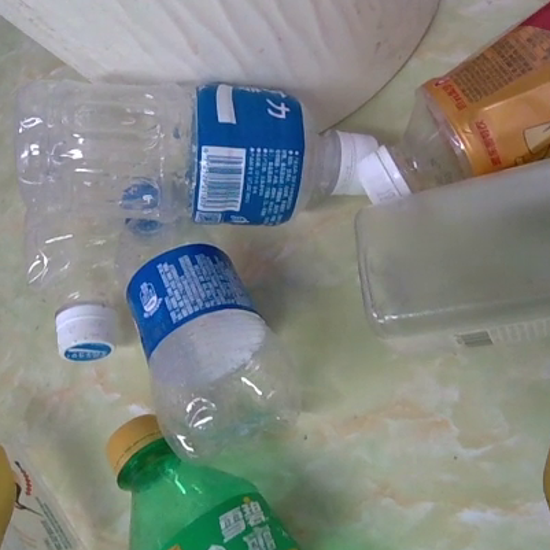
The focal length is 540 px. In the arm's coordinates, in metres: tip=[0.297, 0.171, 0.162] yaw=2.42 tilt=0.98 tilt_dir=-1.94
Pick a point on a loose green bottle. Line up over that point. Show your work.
Loose green bottle: at (216, 535)
Going straight down, the gripper lands at: (448, 492)
Offset right in the picture ≈ -0.072 m
Offset up in the picture ≈ -0.013 m
Picture right, in the arm's axes = (cos(yaw), sin(yaw)) = (cos(2.42), sin(2.42)) = (-0.751, 0.661)
Picture up, in the arm's axes = (-sin(yaw), cos(yaw)) = (-0.661, -0.751)
Move = offset right · picture right + offset up · picture up = -0.072 · (-0.751, 0.661) + (-0.013) · (-0.661, -0.751) = (0.063, -0.038) m
Goal = tip + move = (0.297, 0.171) + (0.063, -0.038) = (0.360, 0.133) m
Distance to move = √(0.063² + (-0.038)²) = 0.074 m
Lined up to begin with (within 0.02 m)? 0.074 ≥ 0.02, so no
